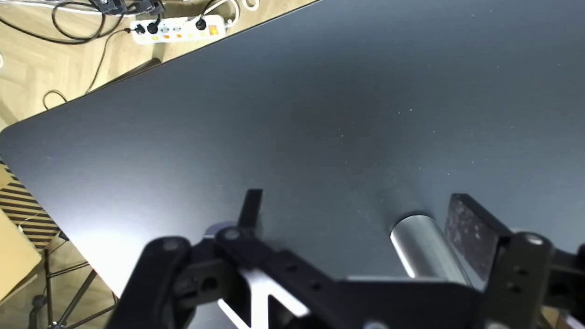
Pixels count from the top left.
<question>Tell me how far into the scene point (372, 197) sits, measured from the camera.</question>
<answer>651mm</answer>
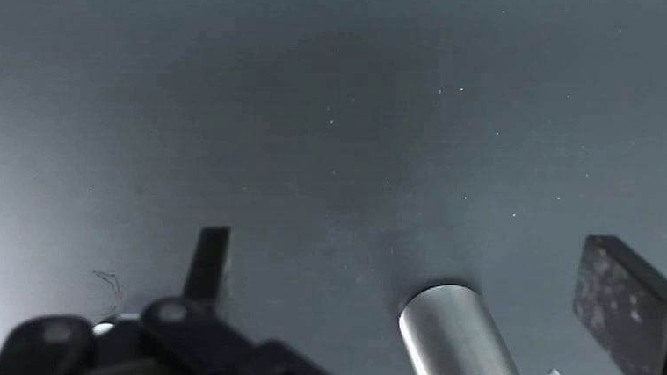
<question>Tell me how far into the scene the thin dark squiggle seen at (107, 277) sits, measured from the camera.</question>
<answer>645mm</answer>
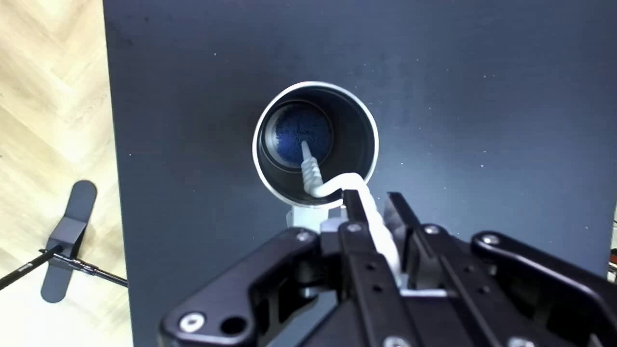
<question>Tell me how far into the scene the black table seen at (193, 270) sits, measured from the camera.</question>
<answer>476mm</answer>
